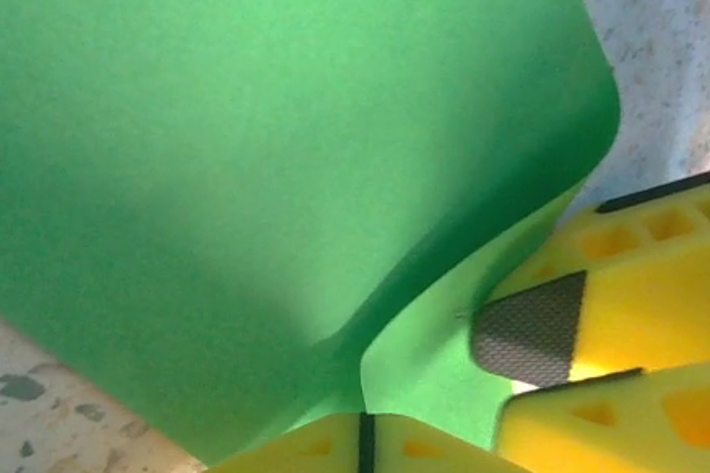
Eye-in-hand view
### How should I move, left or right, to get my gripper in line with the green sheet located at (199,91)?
I'd say left.

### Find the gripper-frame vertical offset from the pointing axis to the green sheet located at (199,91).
It's 5.2cm up.

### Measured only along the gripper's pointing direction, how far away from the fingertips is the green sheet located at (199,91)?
That'd be 0.6cm.

